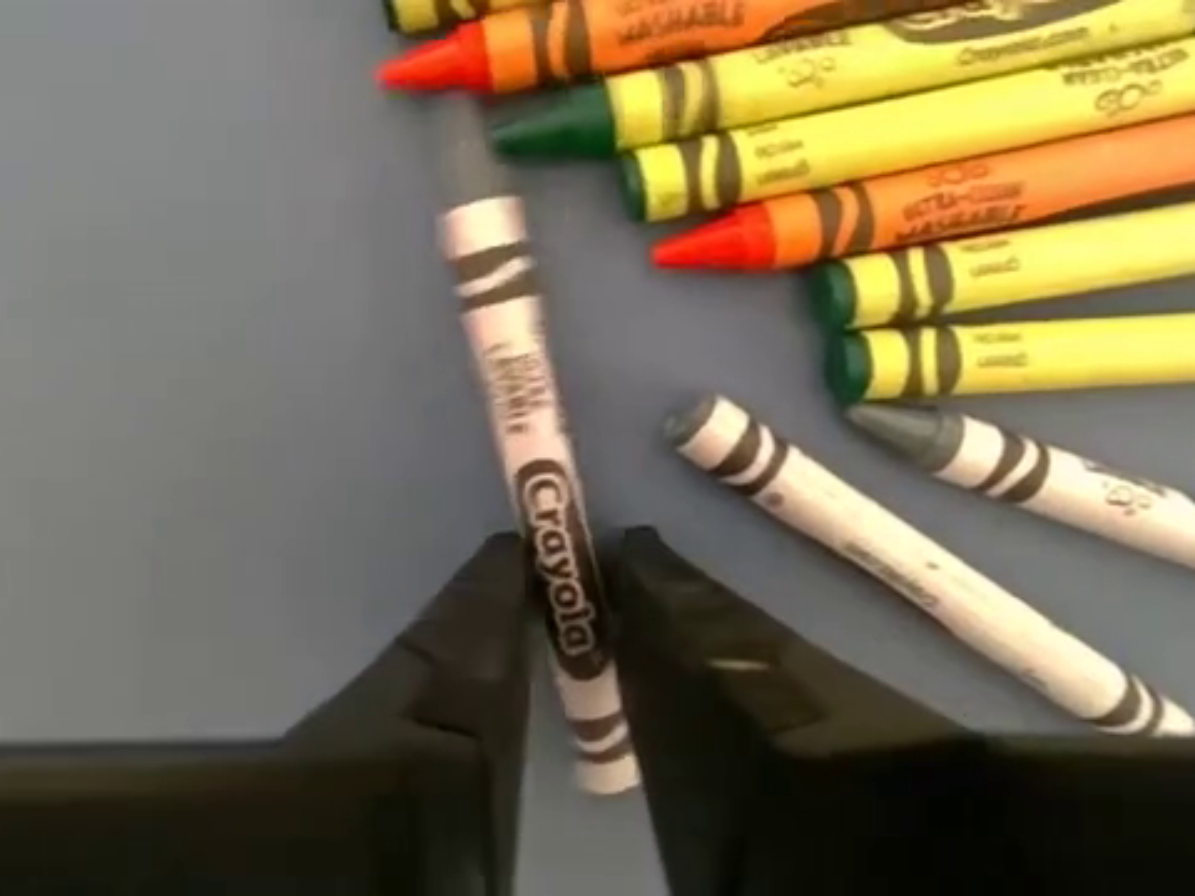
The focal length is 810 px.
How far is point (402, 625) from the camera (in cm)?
11.1
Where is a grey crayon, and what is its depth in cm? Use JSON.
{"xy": [524, 424], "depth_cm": 10.0}
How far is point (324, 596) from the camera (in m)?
0.111
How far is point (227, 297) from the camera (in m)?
0.104
